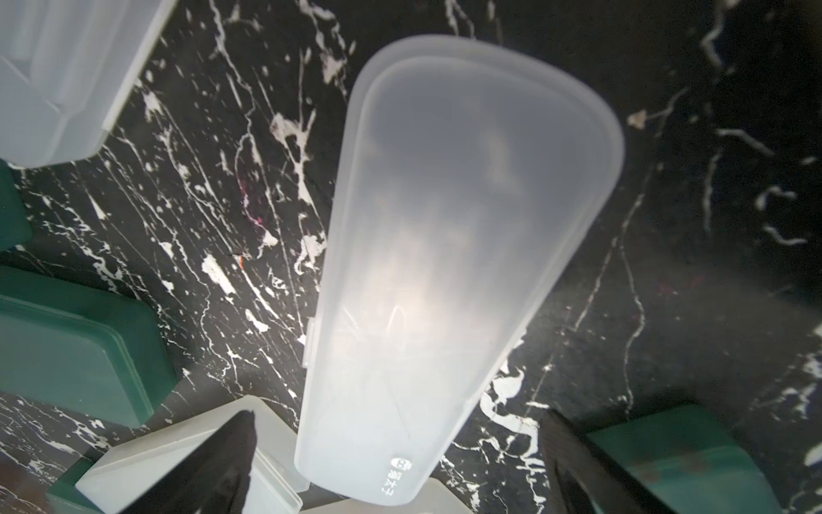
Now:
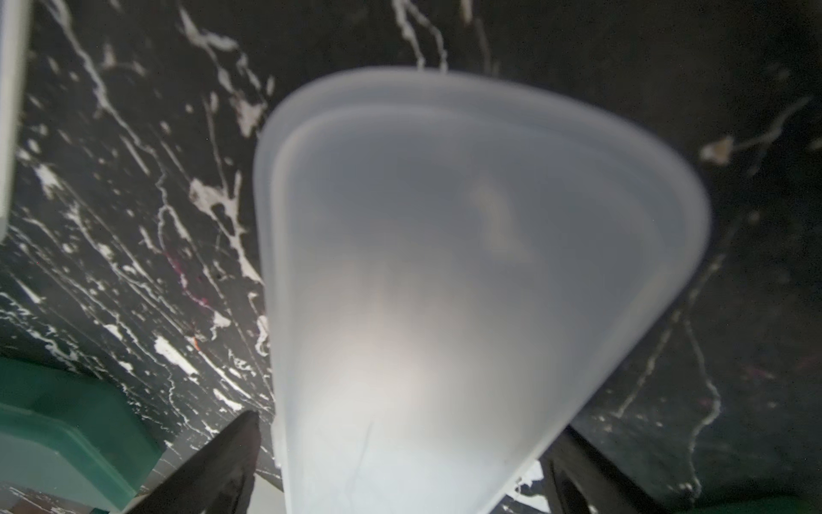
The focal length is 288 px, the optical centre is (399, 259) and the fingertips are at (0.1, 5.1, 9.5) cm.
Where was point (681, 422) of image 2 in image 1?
[618, 335]
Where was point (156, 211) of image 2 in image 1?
[239, 138]
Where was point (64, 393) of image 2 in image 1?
[109, 305]
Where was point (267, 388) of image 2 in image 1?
[295, 308]
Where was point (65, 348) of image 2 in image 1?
[113, 266]
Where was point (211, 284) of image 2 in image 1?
[269, 205]
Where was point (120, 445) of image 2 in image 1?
[148, 363]
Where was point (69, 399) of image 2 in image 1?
[114, 310]
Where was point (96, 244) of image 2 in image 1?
[177, 164]
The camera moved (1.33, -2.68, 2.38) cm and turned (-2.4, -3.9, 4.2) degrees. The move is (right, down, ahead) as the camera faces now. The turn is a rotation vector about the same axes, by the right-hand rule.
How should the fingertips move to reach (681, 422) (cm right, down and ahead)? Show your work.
In image 1: (618, 335)
Lens distortion: small
With the camera's turn undone = (618, 335) rotated by (2.4, 3.9, -4.2) degrees = (653, 309)
Disparity in y = 309 - 422 = -113 px
Pixels from centre = 309 - 259 = 50 px
Depth = (focal length · move down - pixels from centre · move ahead) / disparity = (288 · (-2.68) - 50 · 2.38) / (-113) = (-771.84 - 119) / (-113) = -890.84 / (-113) = 7.9 cm
Right of the camera ≈ 7.8 cm
Down from the camera ≈ 4.1 cm
Offset = (right, down, depth) - fingertips = (7.8, 4.1, 7.9) - (0.1, 5.1, 9.5) = (7.7, -1.0, -1.6) cm
Would the fingertips close on that exact spot? no
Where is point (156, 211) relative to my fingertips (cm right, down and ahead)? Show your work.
In image 1: (239, 138)
Lens distortion: small
With the camera's turn undone = (239, 138) rotated by (2.4, 3.9, -4.2) degrees = (253, 139)
Disparity in x = 253 - 156 = 97 px
Pixels from centre = 253 - 399 = -146 px
Depth = (focal length · move right - pixels from centre · move ahead) / disparity = (288 · 1.33 - (-146) · 2.38) / 97 = (383.04 - (-347.48)) / 97 = 730.52 / 97 = 7.5 cm
Right of the camera = (x - centre x) · depth / focal length = (156 - 399) · 7.5 / 288 = -6.3 cm
Down from the camera = (y - centre y) · depth / focal length = (211 - 259) · 7.5 / 288 = -1.2 cm
Offset = (right, down, depth) - fingertips = (-6.3, -1.2, 7.5) - (0.1, 5.1, 9.5) = (-6.4, -6.3, -2.0) cm
Would the fingertips close on that exact spot? no
